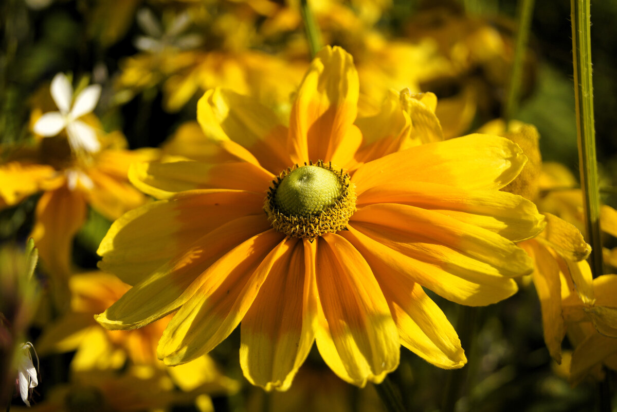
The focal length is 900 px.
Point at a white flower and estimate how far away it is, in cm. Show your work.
Pixel: (71, 115)
Edge pixels: (61, 73), (78, 149)
Size in pixels = sqrt((78 - 61)^2 + (149 - 73)^2) = 78 px
True size ≈ 2.5 cm
Depth = focal length * true size / size in pixels = 900 * 2.5 / 78 = 28.8 cm
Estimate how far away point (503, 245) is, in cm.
20.5
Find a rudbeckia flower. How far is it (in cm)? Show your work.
Pixel: (319, 235)
Edge pixels: (100, 263), (534, 207)
Size in pixels = sqrt((534 - 100)^2 + (263 - 207)^2) = 438 px
True size ≈ 10.7 cm
Depth = focal length * true size / size in pixels = 900 * 10.7 / 438 = 22.0 cm
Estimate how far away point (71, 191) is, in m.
0.301
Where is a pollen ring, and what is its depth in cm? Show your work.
Pixel: (312, 216)
Edge pixels: (268, 215), (355, 198)
Size in pixels = sqrt((355 - 268)^2 + (215 - 198)^2) = 89 px
True size ≈ 2.2 cm
Depth = focal length * true size / size in pixels = 900 * 2.2 / 89 = 22.2 cm
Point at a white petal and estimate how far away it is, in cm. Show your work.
Pixel: (61, 92)
Edge pixels: (58, 73), (65, 114)
Size in pixels = sqrt((65 - 58)^2 + (114 - 73)^2) = 42 px
True size ≈ 1.3 cm
Depth = focal length * true size / size in pixels = 900 * 1.3 / 42 = 27.9 cm
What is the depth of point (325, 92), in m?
0.240
